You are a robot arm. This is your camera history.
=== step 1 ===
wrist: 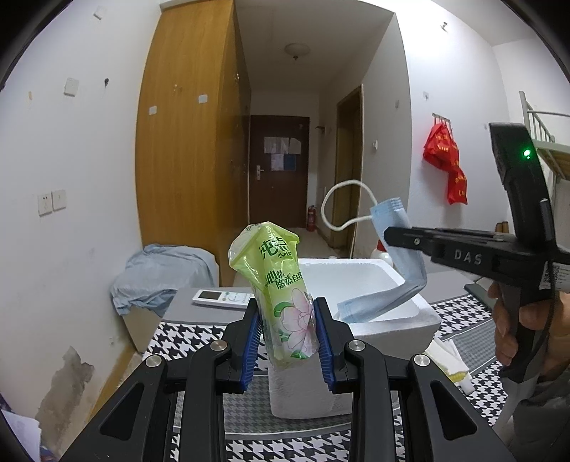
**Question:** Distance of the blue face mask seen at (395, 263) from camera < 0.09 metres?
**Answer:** no

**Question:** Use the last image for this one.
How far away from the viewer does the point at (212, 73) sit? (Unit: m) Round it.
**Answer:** ~1.0 metres

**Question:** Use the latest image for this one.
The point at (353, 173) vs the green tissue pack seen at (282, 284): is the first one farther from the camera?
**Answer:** yes

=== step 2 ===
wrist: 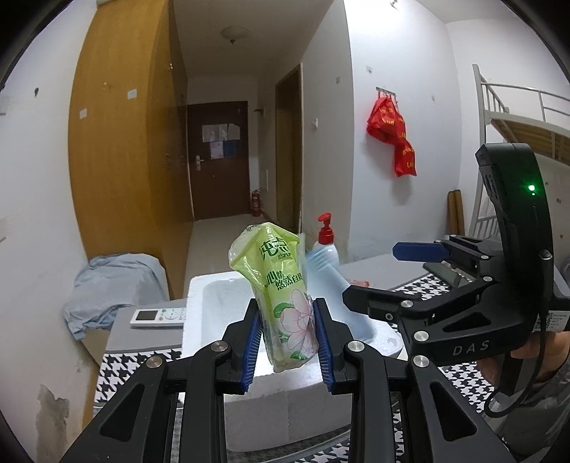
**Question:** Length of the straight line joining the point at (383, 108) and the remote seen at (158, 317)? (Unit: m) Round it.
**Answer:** ~1.6 metres

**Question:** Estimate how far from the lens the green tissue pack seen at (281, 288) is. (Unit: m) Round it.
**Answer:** ~0.1 metres

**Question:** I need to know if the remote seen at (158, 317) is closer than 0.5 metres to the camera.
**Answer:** yes

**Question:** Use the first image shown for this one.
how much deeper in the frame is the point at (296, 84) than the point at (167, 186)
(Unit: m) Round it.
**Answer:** ~1.7 metres

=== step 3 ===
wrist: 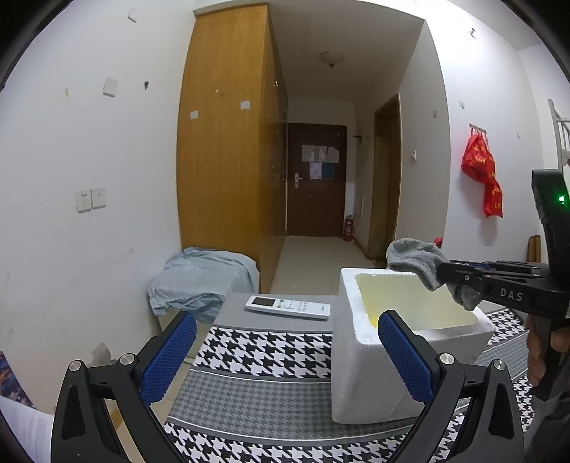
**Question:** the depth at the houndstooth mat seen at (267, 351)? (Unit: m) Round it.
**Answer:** ~0.4 metres

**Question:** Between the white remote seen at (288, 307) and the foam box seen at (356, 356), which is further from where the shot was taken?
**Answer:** the white remote

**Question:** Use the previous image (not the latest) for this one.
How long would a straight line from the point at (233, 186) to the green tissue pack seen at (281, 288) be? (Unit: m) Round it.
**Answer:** ~3.8 metres

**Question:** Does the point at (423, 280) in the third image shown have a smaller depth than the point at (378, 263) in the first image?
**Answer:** yes

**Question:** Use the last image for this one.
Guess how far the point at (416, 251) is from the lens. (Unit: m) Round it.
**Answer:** ~0.2 metres

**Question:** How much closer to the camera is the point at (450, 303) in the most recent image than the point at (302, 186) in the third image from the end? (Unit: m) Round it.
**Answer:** 3.5 metres

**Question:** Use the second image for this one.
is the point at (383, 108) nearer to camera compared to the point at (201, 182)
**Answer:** yes

